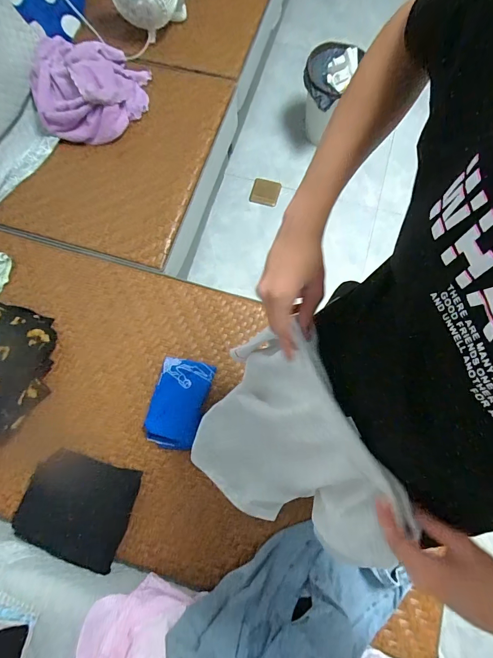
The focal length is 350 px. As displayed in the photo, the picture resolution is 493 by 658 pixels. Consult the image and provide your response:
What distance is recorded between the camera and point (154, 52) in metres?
1.14

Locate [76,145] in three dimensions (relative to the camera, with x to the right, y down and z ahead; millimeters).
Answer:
(-503, -539, 1050)

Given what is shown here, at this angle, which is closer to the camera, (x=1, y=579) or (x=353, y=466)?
(x=353, y=466)

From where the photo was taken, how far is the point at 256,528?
2.572 ft

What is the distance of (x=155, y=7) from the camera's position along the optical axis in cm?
104.3

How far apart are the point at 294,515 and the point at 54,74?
53.23 inches

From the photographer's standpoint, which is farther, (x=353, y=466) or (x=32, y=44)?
(x=32, y=44)

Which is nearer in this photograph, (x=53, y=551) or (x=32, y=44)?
(x=53, y=551)

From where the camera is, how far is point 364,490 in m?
0.40

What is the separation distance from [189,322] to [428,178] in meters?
0.70

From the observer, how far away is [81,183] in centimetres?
103.9

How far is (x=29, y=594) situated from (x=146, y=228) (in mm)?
859

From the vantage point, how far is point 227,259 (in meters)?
1.36

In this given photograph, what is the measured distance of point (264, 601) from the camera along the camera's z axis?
669 mm

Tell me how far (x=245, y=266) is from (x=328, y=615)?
1071 mm

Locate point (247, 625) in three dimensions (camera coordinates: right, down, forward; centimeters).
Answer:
(0.2, 54.5, 62.4)

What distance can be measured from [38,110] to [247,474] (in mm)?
1158

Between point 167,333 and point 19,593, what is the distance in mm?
592

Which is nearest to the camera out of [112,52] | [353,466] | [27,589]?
[353,466]

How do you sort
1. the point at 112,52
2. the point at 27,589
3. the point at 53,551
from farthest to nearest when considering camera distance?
the point at 112,52
the point at 53,551
the point at 27,589

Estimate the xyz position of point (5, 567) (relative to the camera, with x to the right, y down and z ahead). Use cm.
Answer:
(-46.1, 45.8, 65.7)

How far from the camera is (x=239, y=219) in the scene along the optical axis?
1.44m

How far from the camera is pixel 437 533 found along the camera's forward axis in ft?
1.10
